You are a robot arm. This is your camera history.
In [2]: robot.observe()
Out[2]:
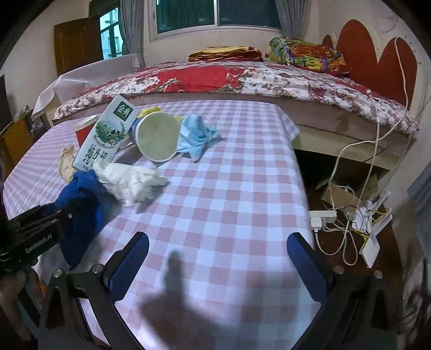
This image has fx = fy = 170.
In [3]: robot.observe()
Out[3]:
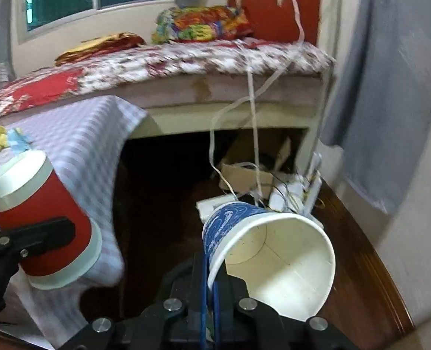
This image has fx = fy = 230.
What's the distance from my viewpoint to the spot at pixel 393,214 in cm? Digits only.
51
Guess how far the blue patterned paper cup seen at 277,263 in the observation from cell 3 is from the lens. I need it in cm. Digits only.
15
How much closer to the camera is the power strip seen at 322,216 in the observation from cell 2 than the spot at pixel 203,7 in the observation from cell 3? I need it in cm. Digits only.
69
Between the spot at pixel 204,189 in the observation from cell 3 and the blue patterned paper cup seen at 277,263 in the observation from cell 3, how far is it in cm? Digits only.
77
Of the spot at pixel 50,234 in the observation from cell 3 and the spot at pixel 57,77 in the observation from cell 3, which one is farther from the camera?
spot at pixel 57,77 in the observation from cell 3
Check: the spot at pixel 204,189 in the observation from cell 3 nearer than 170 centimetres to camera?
yes
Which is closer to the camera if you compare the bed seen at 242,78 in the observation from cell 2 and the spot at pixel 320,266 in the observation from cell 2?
spot at pixel 320,266 in the observation from cell 2
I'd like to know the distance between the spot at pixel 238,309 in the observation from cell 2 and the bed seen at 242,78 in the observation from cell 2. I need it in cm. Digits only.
52
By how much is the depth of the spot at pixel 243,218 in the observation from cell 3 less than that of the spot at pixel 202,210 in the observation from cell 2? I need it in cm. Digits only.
6
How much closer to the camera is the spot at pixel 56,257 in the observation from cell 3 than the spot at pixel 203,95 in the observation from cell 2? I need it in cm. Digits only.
33
